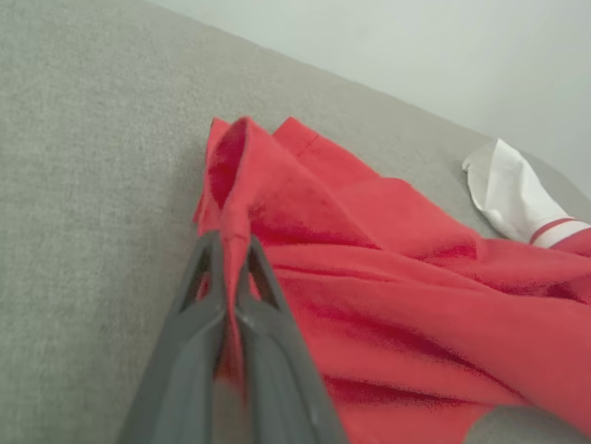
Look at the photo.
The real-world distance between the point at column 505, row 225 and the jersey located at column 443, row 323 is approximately 0.19 meters.
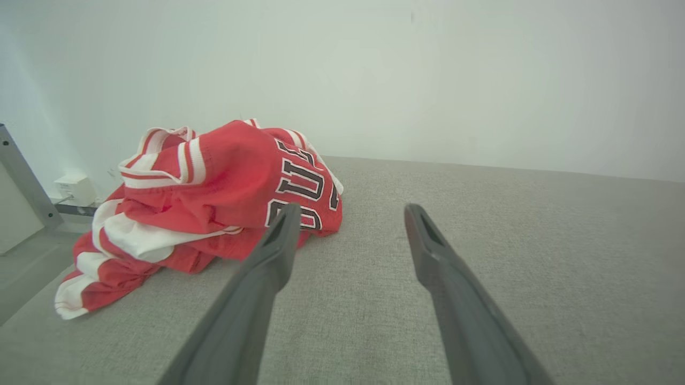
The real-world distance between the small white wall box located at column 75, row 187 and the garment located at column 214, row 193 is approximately 0.96 meters.
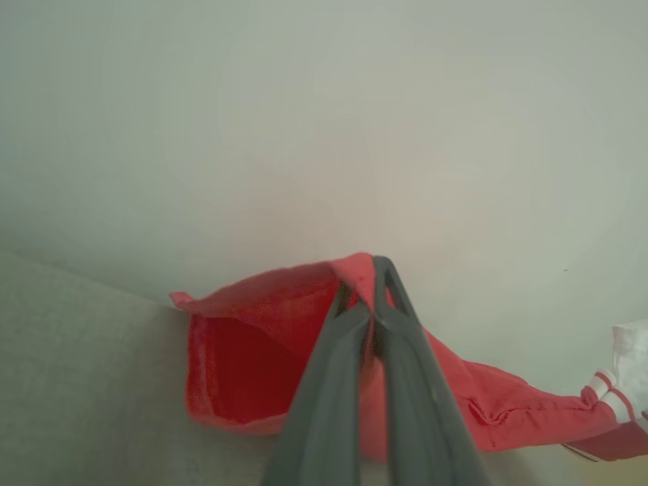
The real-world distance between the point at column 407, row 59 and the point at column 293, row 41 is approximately 0.10 meters.
